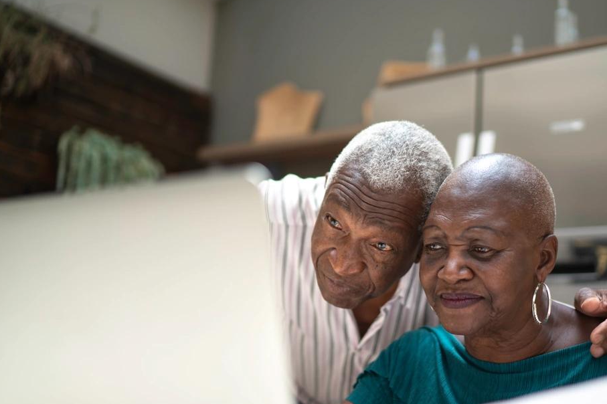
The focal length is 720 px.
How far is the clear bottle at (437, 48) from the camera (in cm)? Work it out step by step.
Edge pixels: (436, 28), (436, 68)
Real size ≈ 19.2 cm
Size in pixels = 68 − 28 = 40 px
Distance from the camera = focal length × real size ÷ size in pixels = 720 × 19.2 ÷ 40 = 345.6 cm
